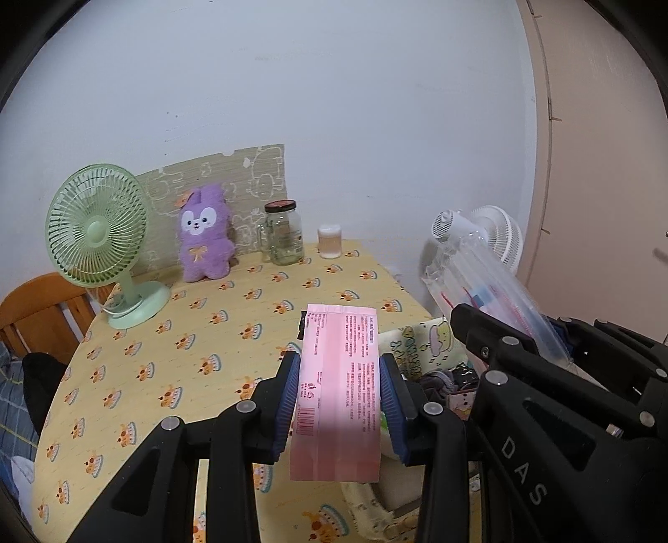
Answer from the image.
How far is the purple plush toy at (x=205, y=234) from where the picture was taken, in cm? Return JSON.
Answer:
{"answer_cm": 50.9}
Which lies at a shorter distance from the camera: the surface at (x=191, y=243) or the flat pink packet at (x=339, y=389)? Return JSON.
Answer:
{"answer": "flat pink packet at (x=339, y=389)"}
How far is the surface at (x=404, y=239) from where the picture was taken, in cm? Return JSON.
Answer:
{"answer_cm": 80.6}
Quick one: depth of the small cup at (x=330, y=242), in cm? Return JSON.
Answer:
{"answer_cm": 59.6}
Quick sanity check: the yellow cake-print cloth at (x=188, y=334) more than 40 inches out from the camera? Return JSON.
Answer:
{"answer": false}
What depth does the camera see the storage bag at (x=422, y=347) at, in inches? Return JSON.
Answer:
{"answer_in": 9.4}
